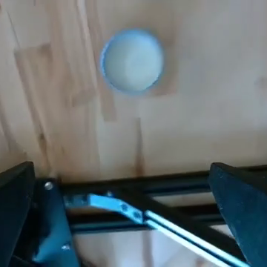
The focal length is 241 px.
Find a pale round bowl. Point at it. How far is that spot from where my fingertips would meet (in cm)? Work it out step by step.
Where the fingertips would meet: pixel (122, 177), depth ≈ 11.0 cm
Pale round bowl: pixel (132, 61), depth ≈ 23.7 cm
Ahead = object depth - fingertip depth = 23.7 - 11.0 = 12.7 cm
Right of the fingertips ≈ 2.2 cm
Down from the fingertips ≈ -9.2 cm
Total distance = √(ahead² + right² + down²) = √(12.7² + 2.2² + (-9.2)²) = 15.8 cm
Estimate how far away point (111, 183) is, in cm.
32.2
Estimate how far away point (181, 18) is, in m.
0.247
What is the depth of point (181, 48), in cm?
25.8
